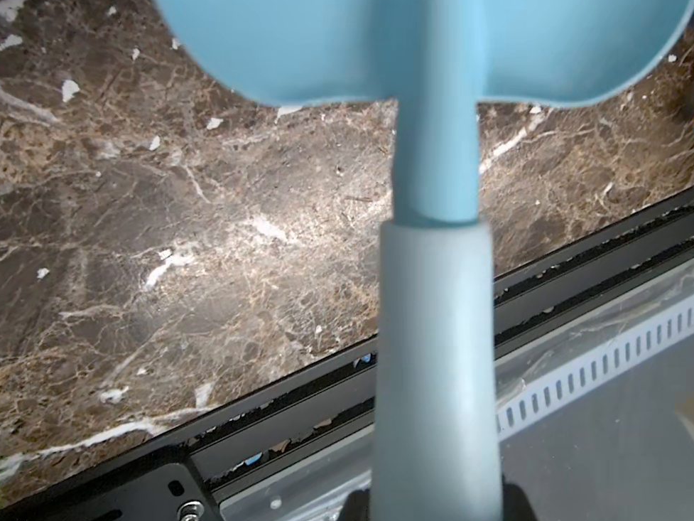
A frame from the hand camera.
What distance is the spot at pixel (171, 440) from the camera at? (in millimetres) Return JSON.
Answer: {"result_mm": 285}
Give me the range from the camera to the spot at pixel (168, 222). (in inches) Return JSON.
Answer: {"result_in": 9.5}
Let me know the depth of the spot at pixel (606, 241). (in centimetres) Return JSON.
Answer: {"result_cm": 31.3}
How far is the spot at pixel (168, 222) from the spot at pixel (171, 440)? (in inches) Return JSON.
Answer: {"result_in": 4.6}
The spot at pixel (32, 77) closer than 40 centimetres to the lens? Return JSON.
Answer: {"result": true}
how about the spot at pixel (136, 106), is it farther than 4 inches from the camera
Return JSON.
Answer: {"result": true}
